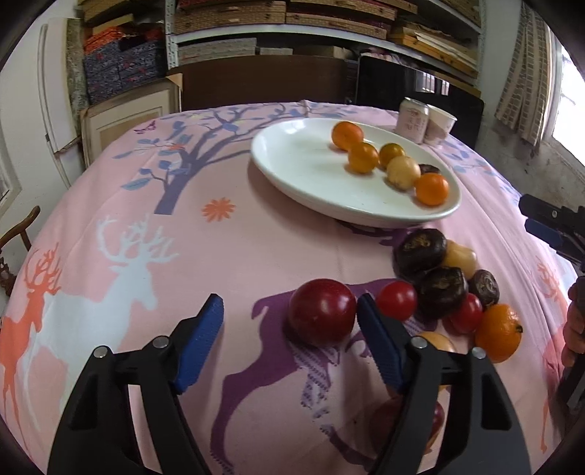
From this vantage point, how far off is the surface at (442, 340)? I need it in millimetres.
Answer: 100 mm
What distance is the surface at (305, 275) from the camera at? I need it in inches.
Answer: 6.3 in
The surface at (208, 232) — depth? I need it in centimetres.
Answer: 18.6 cm
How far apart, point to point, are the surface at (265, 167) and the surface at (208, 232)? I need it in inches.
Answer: 3.0 in
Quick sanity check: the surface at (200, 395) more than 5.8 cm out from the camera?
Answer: Yep
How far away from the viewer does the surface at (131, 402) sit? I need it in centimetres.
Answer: 8.3 cm
